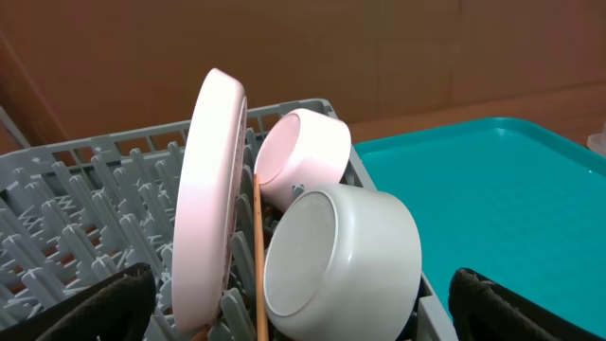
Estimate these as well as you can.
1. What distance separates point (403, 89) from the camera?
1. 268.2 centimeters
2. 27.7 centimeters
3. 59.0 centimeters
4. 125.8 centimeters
3
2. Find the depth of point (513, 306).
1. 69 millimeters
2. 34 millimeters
1
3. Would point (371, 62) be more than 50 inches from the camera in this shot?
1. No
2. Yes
1
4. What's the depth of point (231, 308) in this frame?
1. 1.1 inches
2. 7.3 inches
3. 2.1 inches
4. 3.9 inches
2
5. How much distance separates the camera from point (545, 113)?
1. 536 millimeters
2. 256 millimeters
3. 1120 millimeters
1
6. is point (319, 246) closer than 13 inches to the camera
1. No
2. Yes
2
